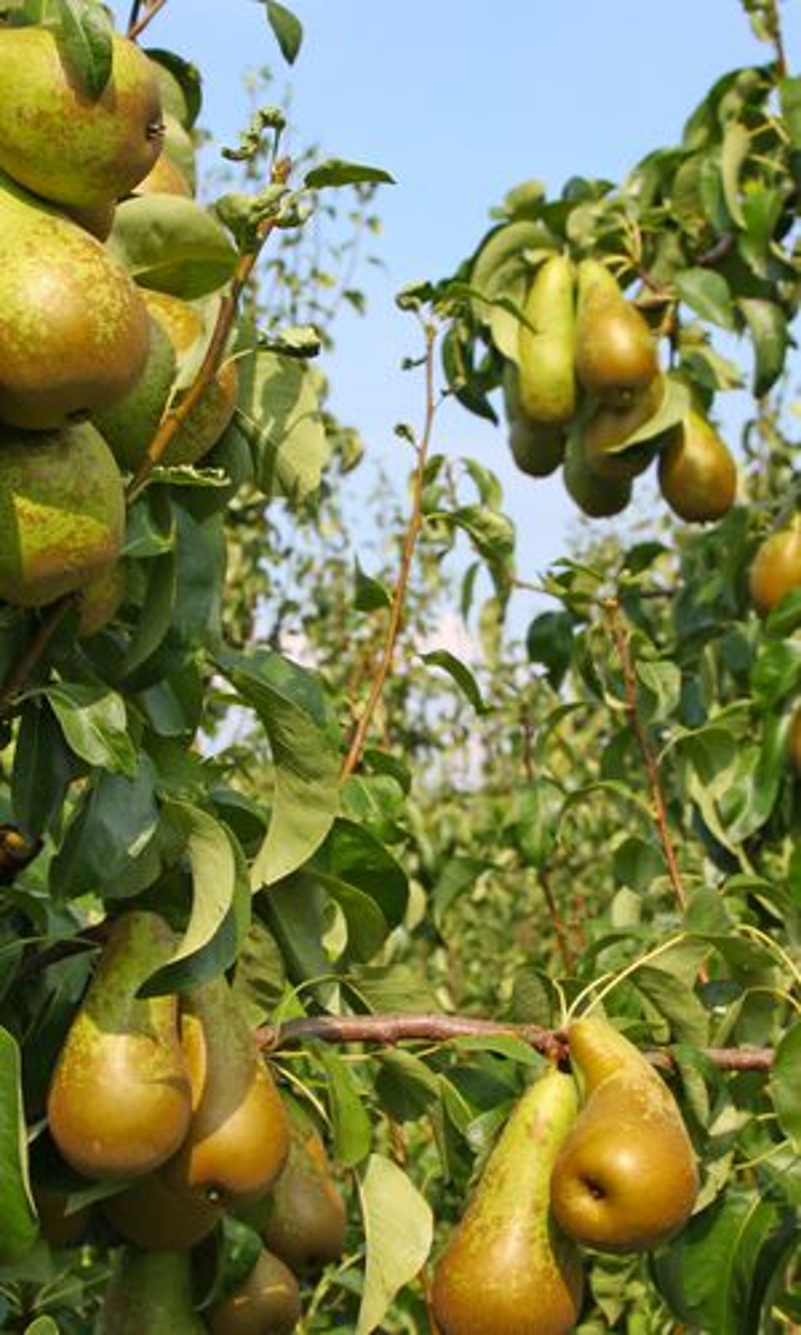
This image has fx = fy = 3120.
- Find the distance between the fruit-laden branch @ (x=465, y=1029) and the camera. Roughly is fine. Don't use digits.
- one hundred forty-one centimetres
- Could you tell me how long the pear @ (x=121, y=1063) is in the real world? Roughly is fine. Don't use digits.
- eleven centimetres
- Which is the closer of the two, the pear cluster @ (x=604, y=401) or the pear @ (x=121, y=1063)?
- the pear
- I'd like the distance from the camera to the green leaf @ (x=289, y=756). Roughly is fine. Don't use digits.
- one hundred thirty-five centimetres
